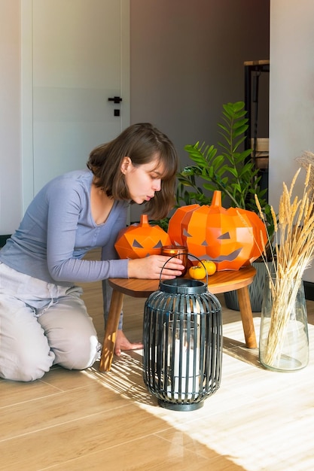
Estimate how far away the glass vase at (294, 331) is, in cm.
250.0
